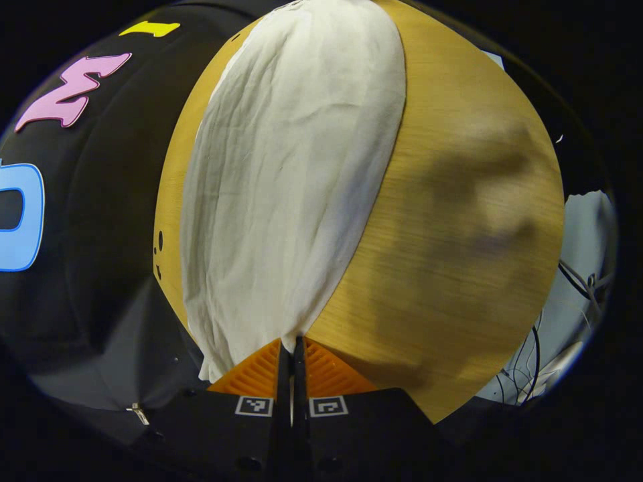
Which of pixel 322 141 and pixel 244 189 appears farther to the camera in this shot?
pixel 244 189

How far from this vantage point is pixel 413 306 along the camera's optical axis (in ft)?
0.29

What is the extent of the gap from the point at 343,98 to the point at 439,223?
0.10 meters

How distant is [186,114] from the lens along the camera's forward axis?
41.6 cm

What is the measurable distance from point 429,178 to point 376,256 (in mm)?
49

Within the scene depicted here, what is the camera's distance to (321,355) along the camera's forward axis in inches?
4.07

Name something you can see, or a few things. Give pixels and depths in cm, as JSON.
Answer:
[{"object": "wooden table", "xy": [468, 221], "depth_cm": 7.4}, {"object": "pale trousers", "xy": [287, 175], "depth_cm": 13.5}]

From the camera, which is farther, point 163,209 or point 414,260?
point 163,209

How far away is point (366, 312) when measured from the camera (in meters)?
0.10

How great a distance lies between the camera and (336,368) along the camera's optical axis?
0.288 feet

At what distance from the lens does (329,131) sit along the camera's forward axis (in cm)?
11.1

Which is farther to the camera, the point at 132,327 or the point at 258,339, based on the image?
the point at 132,327

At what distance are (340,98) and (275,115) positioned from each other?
63mm

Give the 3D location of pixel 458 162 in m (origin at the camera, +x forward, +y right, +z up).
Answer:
(0.074, 0.061, 0.039)

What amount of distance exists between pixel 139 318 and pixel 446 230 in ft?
2.42

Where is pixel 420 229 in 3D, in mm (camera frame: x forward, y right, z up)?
(89, 45, 6)

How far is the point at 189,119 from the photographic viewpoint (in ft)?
1.25

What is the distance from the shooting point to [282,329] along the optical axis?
0.13m
